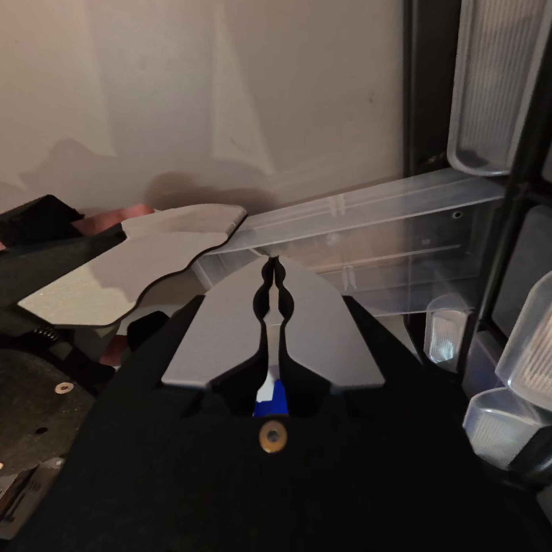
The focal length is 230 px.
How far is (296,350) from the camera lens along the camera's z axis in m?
0.07

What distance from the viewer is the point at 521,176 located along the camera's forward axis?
6.7cm

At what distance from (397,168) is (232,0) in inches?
4.13

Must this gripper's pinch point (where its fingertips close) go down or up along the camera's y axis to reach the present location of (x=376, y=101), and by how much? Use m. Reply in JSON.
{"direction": "up", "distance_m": 0.073}

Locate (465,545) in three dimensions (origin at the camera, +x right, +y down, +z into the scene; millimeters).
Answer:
(30, 43, 37)

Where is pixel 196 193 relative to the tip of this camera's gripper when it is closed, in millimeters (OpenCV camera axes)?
(-48, -41, 0)

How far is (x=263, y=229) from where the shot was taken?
0.11 m

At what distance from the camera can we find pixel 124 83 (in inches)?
4.38

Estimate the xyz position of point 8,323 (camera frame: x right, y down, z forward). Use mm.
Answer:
(-92, 16, 79)

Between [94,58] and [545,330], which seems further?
[94,58]

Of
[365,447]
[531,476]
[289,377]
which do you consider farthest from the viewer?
[531,476]

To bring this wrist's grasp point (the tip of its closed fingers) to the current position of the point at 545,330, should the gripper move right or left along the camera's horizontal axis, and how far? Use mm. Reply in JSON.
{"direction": "right", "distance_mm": 70}

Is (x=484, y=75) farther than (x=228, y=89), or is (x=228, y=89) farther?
(x=228, y=89)

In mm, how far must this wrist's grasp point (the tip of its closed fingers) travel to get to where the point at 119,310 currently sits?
83

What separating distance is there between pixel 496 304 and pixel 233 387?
0.355 feet

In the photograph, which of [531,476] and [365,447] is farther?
[531,476]

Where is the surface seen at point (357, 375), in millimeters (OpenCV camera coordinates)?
(23, 28, 65)

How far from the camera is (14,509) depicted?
2510mm

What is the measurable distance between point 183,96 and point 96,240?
0.08 m

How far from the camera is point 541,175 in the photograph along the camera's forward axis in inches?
2.54

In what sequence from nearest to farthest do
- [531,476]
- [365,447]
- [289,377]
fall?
1. [365,447]
2. [289,377]
3. [531,476]

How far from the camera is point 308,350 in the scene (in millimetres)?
72

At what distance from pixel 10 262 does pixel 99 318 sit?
33 millimetres

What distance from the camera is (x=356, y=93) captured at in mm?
108

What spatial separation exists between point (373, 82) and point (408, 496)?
145 mm

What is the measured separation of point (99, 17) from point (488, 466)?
26.6 centimetres

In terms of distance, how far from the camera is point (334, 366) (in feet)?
0.22
